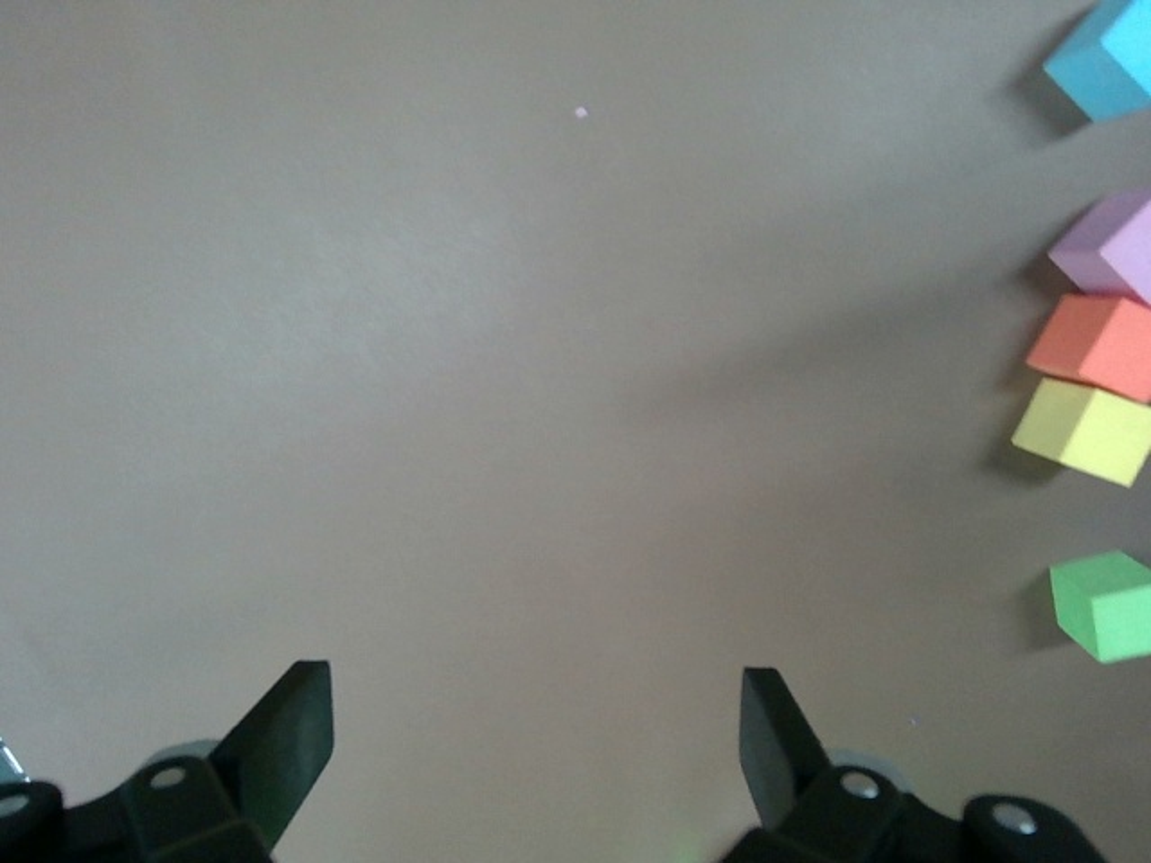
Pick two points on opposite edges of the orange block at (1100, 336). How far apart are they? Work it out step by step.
Real size ≈ 6.4 cm
Edge pixels: (1087, 384), (1112, 298)
Size in pixels = sqrt((1112 - 1087)^2 + (384 - 298)^2) = 90 px
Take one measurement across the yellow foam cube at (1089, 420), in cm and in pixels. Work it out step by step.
Real size ≈ 5.9 cm
Edge pixels: (1073, 466), (1100, 390)
Size in pixels = sqrt((1100 - 1073)^2 + (466 - 390)^2) = 81 px
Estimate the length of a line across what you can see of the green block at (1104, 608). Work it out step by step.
Real size ≈ 8.5 cm
Edge pixels: (1097, 557), (1113, 660)
Size in pixels = sqrt((1113 - 1097)^2 + (660 - 557)^2) = 104 px
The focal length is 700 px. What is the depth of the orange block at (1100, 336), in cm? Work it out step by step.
Distance = focal length * real size / size in pixels = 700 * 6.4 / 90 = 49.8 cm
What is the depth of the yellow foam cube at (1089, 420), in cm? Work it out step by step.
Distance = focal length * real size / size in pixels = 700 * 5.9 / 81 = 51.0 cm
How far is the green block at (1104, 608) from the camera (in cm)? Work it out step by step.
Distance = focal length * real size / size in pixels = 700 * 8.5 / 104 = 57.2 cm
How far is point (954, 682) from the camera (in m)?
0.642
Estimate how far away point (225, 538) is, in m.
0.623
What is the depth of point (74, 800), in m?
0.697
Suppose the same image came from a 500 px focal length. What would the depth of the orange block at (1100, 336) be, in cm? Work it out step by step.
Distance = focal length * real size / size in pixels = 500 * 6.4 / 90 = 35.6 cm
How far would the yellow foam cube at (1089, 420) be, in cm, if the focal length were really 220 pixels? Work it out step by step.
Distance = focal length * real size / size in pixels = 220 * 5.9 / 81 = 16.0 cm
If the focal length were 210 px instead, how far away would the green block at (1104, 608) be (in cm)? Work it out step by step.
Distance = focal length * real size / size in pixels = 210 * 8.5 / 104 = 17.2 cm
